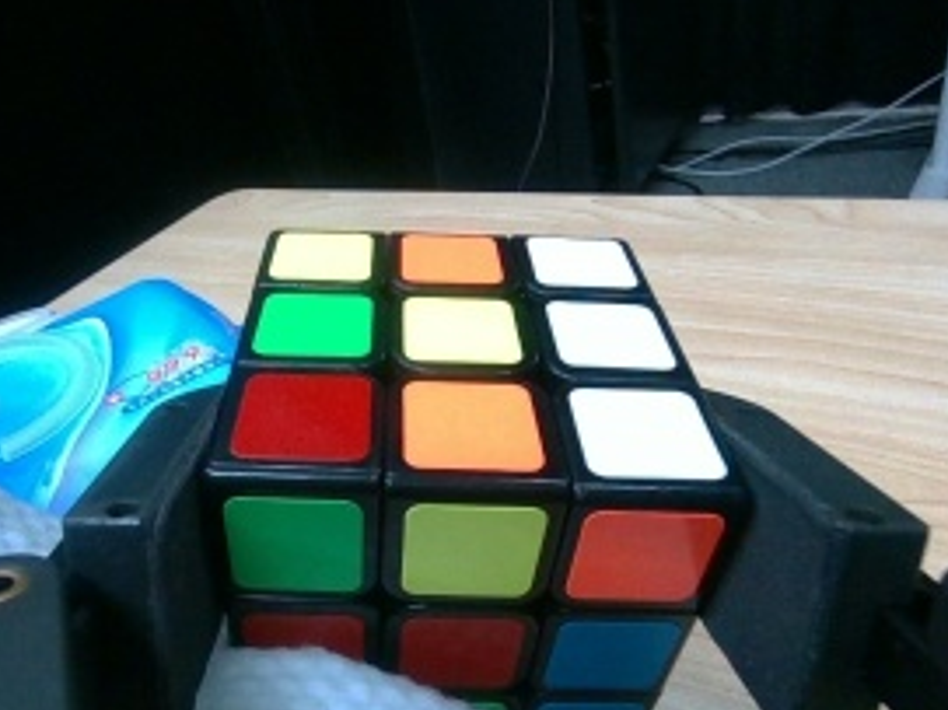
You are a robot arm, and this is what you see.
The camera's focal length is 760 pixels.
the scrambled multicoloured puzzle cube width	2.0 inches.
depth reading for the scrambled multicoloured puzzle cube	2.7 inches.
